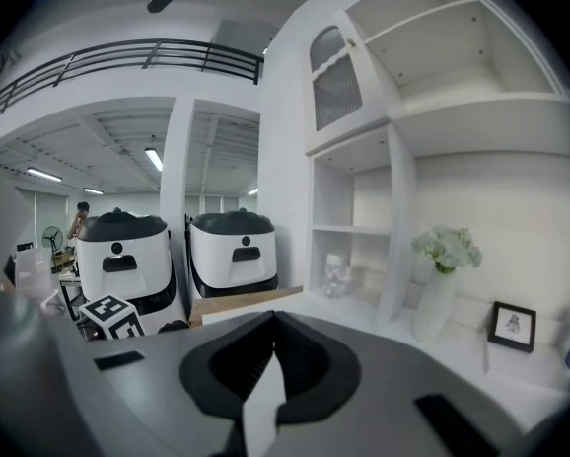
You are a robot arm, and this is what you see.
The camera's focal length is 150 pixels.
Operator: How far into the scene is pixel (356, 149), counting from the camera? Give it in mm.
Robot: approximately 392 mm
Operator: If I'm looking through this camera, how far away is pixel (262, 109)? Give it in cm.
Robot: approximately 150.5 cm
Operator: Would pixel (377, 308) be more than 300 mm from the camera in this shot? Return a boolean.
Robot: true
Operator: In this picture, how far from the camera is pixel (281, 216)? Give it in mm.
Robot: approximately 1169 mm
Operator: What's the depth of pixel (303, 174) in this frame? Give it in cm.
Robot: approximately 92.6 cm
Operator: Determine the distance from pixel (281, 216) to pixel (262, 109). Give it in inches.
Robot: approximately 54.8 in
